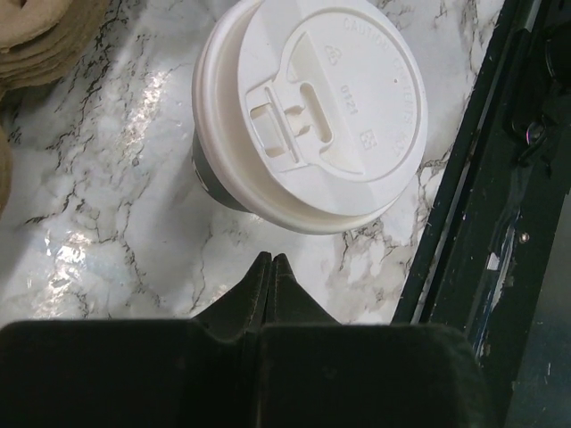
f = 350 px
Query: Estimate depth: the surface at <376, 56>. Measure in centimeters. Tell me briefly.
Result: The surface at <376, 56> is at a depth of 12.3 cm.
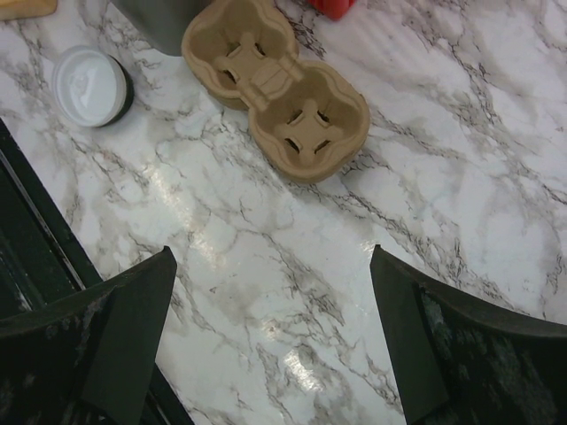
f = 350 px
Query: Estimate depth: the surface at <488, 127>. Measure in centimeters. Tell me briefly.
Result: The surface at <488, 127> is at a depth of 38.1 cm.
